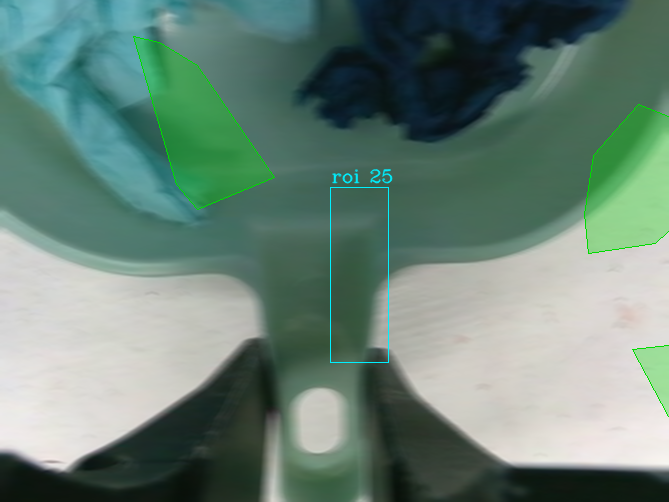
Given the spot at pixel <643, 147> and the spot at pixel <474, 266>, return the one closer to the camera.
the spot at pixel <643, 147>

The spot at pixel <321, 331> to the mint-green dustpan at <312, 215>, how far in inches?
approx. 1.0 inches

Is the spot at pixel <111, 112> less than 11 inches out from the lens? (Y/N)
Y

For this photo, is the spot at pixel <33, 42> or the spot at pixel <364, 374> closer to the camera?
the spot at pixel <33, 42>

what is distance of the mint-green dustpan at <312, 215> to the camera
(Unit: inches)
approx. 4.9 inches

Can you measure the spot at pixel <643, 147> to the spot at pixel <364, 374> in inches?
approx. 3.0 inches

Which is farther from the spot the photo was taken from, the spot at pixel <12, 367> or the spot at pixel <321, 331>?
the spot at pixel <12, 367>

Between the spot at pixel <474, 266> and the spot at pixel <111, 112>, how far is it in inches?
approx. 4.0 inches

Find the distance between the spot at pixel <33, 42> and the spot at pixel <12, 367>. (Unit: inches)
approx. 4.2 inches

